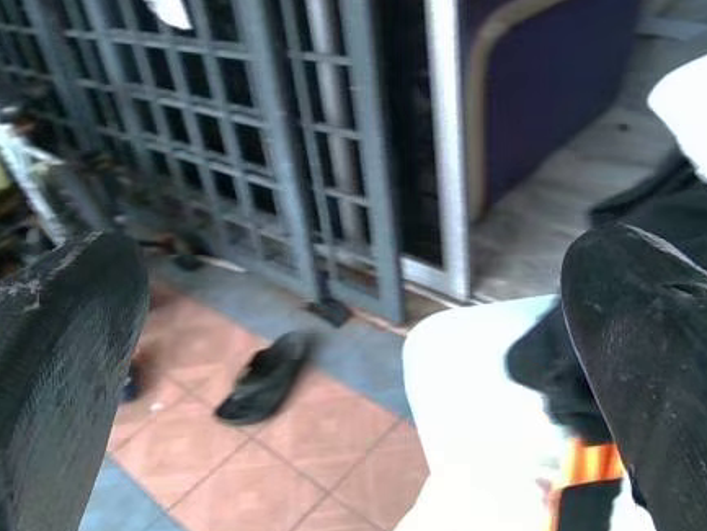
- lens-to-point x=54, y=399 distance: 6.9 cm
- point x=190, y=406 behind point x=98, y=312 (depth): 111.0 cm
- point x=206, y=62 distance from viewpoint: 123.3 cm
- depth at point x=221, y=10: 115.6 cm
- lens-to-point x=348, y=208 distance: 121.8 cm
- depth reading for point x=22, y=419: 6.3 cm
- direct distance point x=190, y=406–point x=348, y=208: 45.3 cm
